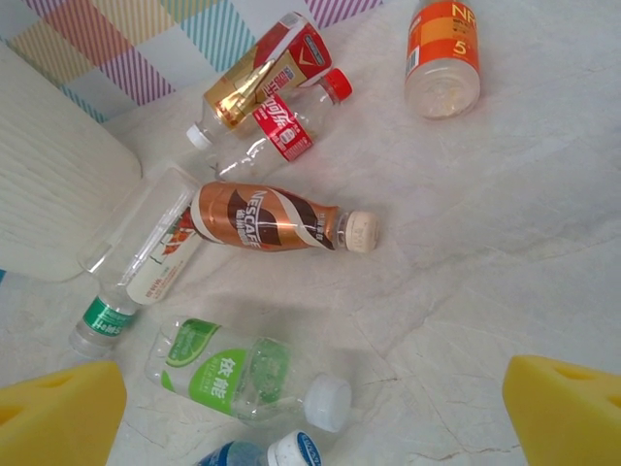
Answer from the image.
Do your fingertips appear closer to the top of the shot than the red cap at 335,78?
No.

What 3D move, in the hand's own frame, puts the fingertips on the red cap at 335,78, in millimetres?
The fingertips will meet the red cap at 335,78 after a gripper-frame move of 25 mm to the right, 46 mm up and 325 mm forward.

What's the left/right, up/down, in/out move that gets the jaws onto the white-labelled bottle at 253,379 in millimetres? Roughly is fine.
I'd say 36 mm to the left, 122 mm down and 113 mm forward.

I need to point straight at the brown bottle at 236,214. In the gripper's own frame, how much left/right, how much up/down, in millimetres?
The alignment correction needed for the brown bottle at 236,214 in the tool frame is 61 mm to the left and 54 mm down.

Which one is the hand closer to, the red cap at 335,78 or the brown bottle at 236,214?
That would be the brown bottle.

